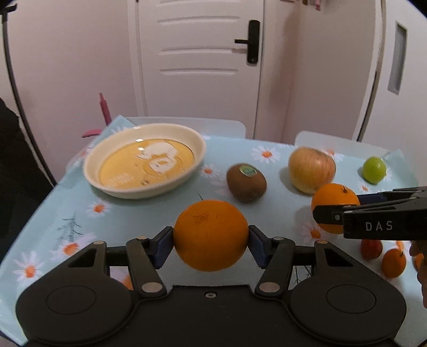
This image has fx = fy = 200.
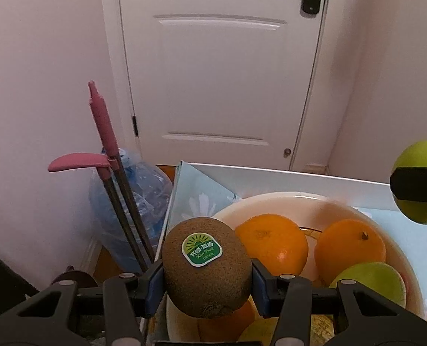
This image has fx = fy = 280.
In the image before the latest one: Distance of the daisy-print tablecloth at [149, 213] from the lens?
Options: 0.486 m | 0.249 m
0.249 m

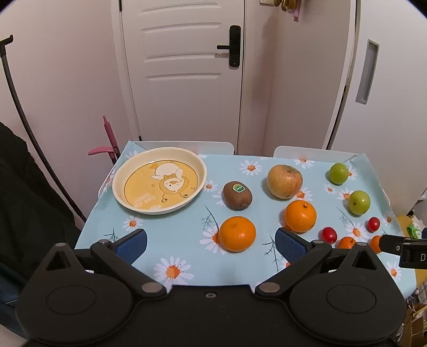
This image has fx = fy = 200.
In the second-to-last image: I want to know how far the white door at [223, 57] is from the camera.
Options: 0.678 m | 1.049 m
1.049 m

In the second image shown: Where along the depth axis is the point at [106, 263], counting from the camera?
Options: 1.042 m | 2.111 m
1.042 m

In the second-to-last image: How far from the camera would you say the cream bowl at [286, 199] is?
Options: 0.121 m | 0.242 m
0.242 m

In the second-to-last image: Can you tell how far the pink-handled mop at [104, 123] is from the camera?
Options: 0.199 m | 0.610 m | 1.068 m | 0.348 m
0.348 m

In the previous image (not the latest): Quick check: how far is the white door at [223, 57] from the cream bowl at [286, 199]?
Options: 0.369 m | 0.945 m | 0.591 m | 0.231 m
0.945 m

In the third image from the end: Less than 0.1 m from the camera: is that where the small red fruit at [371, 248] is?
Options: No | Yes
No

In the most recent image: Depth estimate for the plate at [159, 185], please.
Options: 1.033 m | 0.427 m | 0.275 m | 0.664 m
0.427 m

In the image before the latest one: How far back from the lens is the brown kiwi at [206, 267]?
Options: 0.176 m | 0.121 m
0.121 m

